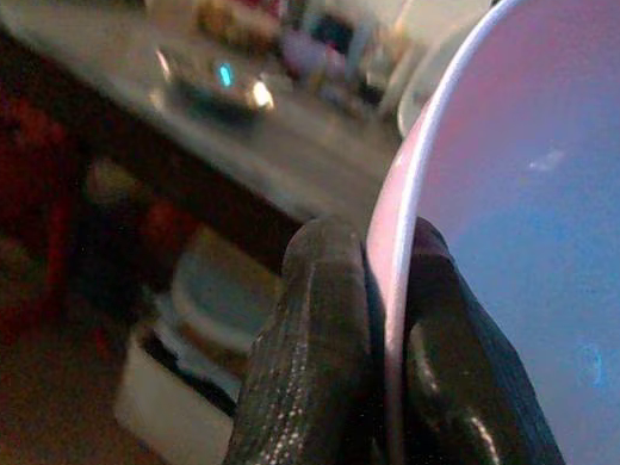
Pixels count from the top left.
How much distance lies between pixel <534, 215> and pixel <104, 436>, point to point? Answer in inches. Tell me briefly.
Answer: Estimated: 39.3 inches.
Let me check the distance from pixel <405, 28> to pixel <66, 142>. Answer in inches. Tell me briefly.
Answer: ~28.5 inches
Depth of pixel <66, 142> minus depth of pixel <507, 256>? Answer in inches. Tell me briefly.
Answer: Roughly 28.3 inches farther from the camera.
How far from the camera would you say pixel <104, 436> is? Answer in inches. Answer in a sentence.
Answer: I'd estimate 36.7 inches.
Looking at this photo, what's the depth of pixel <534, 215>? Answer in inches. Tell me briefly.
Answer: 5.1 inches or so.
